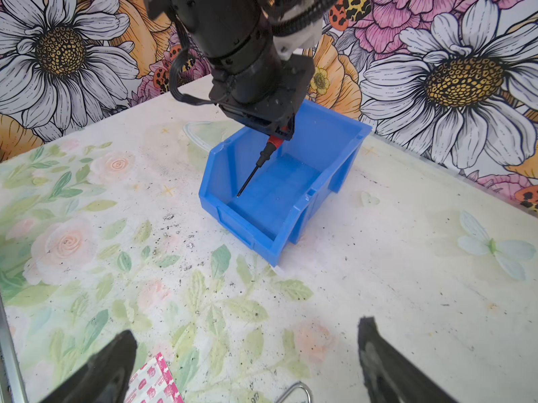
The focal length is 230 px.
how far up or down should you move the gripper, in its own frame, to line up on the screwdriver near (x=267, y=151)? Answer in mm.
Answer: 16 up
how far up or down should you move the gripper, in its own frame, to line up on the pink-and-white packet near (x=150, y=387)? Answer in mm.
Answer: 195 down
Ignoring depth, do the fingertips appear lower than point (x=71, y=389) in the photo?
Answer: no
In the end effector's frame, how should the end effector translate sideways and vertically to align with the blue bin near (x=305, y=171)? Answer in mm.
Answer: 122 right / 49 down
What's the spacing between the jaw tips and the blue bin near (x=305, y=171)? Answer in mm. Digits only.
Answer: 395
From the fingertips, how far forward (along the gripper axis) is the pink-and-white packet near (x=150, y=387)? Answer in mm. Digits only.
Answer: 84
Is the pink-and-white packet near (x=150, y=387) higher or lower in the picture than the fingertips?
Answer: lower
